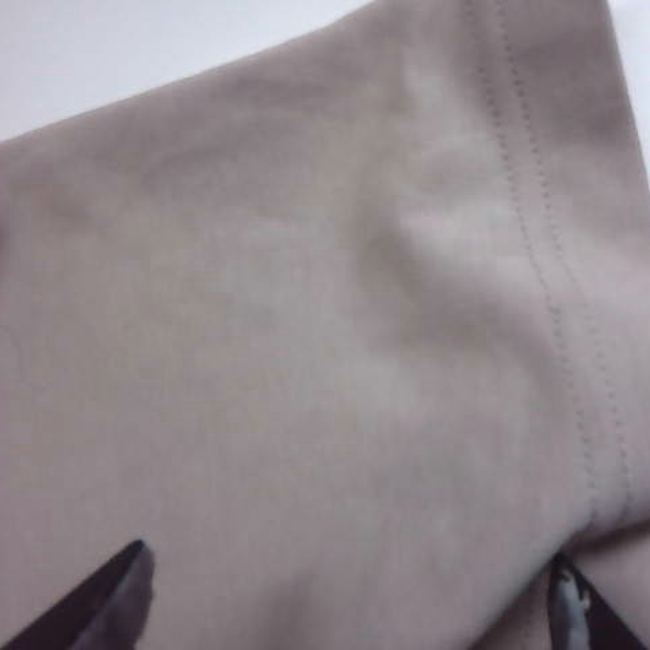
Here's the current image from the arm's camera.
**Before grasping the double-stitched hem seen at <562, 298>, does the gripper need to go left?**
No

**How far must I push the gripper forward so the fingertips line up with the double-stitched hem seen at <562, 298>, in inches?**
1.8

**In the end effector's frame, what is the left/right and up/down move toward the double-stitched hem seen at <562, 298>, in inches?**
1.5 to the right, 0.9 up

